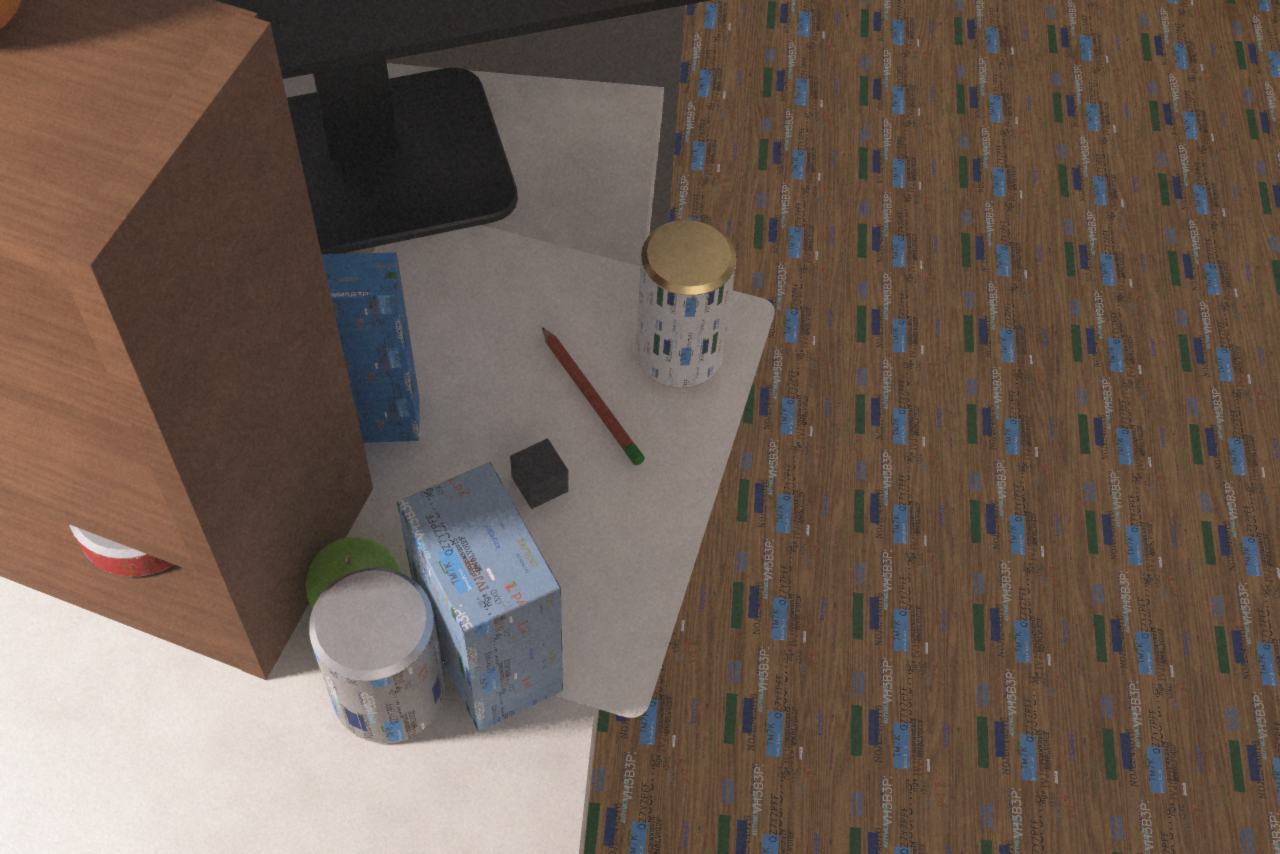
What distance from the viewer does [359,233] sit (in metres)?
1.217

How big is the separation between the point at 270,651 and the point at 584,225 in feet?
1.410

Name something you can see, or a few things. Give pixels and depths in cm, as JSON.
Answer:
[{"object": "can", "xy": [379, 654], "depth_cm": 91.9}, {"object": "pencil", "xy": [594, 398], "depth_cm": 114.2}]

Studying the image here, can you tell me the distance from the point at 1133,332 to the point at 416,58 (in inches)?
52.02

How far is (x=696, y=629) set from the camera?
2.093 metres

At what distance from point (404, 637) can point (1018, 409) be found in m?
1.551

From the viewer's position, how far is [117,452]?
93.2 cm

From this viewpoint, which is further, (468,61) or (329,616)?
(468,61)

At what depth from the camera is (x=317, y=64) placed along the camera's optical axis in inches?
45.56

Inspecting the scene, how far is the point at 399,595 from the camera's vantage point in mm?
940

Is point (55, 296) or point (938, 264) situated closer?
point (55, 296)

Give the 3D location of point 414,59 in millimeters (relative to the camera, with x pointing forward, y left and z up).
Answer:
(1520, 220, 359)

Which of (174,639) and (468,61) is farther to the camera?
(468,61)

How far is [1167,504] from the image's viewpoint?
2.222m

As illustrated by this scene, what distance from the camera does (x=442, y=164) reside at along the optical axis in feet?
4.129

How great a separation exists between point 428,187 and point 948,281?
53.11 inches

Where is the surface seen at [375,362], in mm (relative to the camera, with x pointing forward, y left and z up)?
(1041, 177, 43)

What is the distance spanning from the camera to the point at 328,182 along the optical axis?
1.244 meters
